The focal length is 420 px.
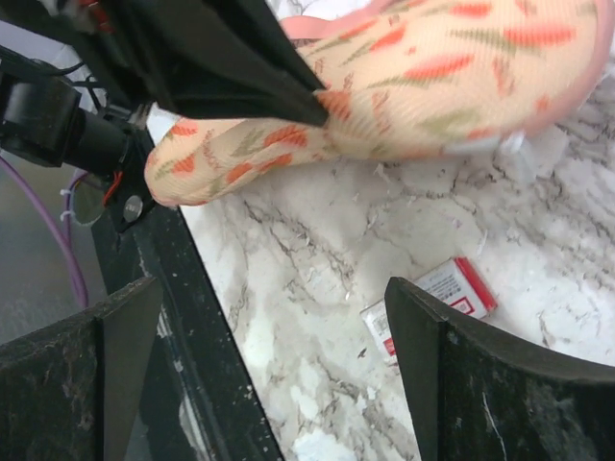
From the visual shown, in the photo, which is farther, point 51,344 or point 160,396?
point 160,396

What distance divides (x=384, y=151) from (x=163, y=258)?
0.28 metres

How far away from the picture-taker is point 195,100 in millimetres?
204

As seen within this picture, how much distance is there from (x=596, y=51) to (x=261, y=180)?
0.25m

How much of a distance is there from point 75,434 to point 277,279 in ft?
0.81

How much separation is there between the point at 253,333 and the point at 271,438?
7.8 cm

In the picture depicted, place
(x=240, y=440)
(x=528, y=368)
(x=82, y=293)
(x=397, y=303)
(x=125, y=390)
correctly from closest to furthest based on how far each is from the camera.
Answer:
(x=528, y=368) < (x=125, y=390) < (x=397, y=303) < (x=240, y=440) < (x=82, y=293)

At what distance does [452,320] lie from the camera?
0.334 ft

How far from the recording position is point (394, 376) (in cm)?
27.0

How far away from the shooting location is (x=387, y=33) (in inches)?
9.40

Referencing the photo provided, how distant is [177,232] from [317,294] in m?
0.17

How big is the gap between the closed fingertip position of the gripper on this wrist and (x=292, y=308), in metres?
0.18

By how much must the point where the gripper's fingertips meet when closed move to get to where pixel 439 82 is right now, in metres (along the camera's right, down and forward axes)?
(0.072, -0.085, 0.038)

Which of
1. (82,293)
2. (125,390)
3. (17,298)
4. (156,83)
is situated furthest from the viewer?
(17,298)

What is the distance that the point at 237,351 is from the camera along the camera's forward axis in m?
0.34

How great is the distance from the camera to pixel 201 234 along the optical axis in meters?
0.39

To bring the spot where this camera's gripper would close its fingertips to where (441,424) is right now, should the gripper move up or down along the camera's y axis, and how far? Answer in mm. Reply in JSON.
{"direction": "down", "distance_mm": 27}

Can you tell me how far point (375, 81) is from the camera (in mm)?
210

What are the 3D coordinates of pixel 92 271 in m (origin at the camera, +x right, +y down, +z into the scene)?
(-0.244, 0.046, 0.460)

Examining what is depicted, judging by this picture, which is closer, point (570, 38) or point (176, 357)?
point (570, 38)

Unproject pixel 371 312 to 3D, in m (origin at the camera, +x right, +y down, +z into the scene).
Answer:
(0.041, 0.053, 0.269)

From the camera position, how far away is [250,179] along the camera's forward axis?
259 mm

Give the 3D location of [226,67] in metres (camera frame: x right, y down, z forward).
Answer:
(-0.033, -0.066, 0.168)

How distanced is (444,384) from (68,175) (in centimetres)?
56.7

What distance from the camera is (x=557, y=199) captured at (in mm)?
247

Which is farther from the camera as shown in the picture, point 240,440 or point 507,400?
point 240,440

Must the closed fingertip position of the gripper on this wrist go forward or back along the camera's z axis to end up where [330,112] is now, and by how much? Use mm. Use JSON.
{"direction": "forward", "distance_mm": 57}
